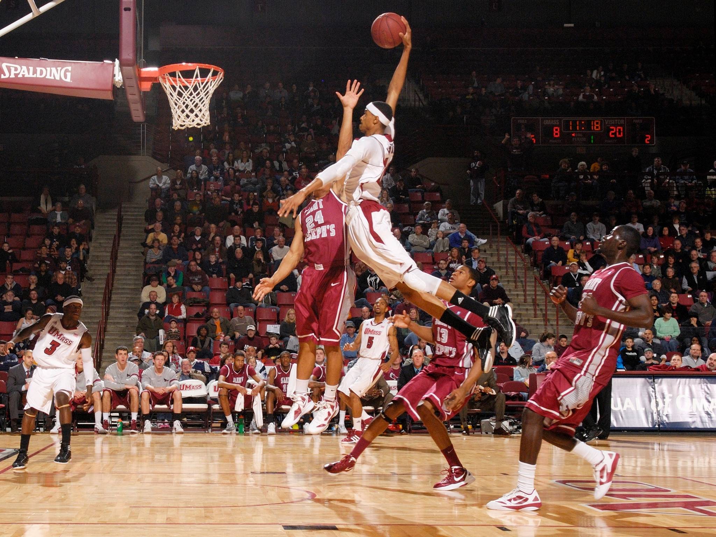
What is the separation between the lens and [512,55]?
84.5ft

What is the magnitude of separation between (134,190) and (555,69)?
14139 millimetres

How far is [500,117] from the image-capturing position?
76.9 feet

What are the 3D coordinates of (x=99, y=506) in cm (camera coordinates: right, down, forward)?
(-176, 162, 529)

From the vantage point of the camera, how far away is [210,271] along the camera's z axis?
53.3 feet

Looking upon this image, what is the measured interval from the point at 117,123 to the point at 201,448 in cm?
1564

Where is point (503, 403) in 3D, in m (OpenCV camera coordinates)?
(2.41, 2.22, 12.84)

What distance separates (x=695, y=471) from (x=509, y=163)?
14996 mm

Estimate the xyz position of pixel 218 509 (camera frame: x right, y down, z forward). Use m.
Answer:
(-0.93, 1.61, 5.20)

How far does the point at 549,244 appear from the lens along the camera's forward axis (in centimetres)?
1789

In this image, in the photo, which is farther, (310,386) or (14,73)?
(310,386)

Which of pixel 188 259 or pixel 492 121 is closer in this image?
pixel 188 259

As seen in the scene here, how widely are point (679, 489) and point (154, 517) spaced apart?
4.29 m

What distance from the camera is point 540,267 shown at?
59.8 ft

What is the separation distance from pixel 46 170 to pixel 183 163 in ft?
11.5

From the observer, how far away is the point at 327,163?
20.4 metres

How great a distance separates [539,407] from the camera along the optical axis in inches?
217

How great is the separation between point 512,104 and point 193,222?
10967 millimetres

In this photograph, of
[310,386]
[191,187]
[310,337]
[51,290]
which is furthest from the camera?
[191,187]

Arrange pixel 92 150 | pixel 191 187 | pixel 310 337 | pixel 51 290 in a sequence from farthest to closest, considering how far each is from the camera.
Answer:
1. pixel 92 150
2. pixel 191 187
3. pixel 51 290
4. pixel 310 337

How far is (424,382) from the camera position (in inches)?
262

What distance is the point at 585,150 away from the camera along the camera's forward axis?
23.4 m

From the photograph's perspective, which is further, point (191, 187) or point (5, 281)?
point (191, 187)
